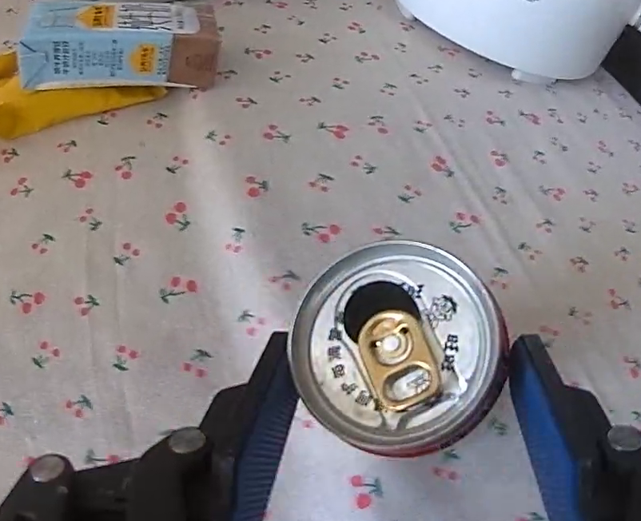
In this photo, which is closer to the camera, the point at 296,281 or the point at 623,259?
the point at 296,281

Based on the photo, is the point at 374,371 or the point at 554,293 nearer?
the point at 374,371

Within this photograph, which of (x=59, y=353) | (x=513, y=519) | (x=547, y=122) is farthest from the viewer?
(x=547, y=122)

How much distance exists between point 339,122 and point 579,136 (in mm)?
185

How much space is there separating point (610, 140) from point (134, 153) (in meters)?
0.34

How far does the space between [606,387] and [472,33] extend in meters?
0.26

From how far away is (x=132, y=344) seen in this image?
20.2cm

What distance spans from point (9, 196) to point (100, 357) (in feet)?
0.36

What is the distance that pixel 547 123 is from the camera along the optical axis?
32.1cm

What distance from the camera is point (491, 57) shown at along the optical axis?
0.33 meters

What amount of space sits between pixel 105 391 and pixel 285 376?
4.48 inches

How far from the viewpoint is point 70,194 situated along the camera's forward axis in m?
0.23

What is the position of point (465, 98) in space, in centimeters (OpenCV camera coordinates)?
(9.9, -11.3, 31.8)

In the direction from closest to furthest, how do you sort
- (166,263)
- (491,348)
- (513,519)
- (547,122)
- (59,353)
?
(491,348)
(513,519)
(59,353)
(166,263)
(547,122)

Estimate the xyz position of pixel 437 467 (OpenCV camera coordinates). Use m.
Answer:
(0.043, 0.082, 0.177)

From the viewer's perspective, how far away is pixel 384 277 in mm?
120

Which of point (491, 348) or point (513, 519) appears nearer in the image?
point (491, 348)

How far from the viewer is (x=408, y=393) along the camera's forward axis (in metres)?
0.11

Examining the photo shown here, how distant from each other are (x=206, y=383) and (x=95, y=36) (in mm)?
184

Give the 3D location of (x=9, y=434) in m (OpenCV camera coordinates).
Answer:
(-0.135, 0.074, 0.170)

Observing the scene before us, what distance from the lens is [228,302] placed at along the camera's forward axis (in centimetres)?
21.8

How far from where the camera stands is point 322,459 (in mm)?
179

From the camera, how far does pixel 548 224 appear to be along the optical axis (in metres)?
0.26
